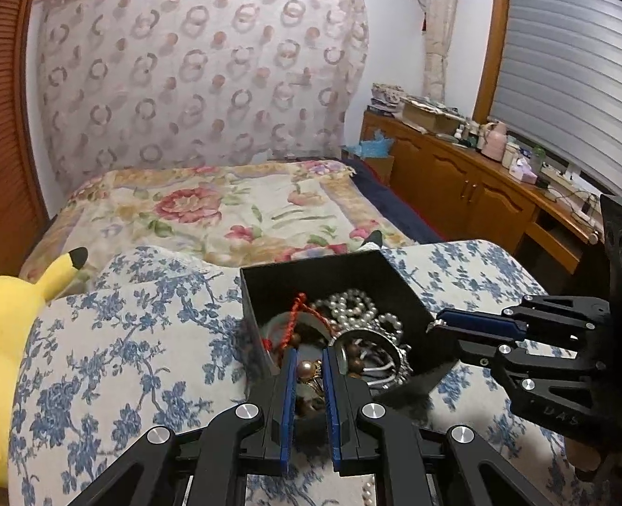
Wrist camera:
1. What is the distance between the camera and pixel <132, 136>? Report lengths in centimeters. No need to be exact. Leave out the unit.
155
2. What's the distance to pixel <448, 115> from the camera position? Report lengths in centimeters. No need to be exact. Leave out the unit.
149
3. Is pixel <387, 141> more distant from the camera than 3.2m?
no
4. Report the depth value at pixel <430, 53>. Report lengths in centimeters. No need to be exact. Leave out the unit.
164
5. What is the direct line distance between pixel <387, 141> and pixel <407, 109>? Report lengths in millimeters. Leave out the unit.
271
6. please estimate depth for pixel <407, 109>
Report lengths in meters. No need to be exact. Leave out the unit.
1.70
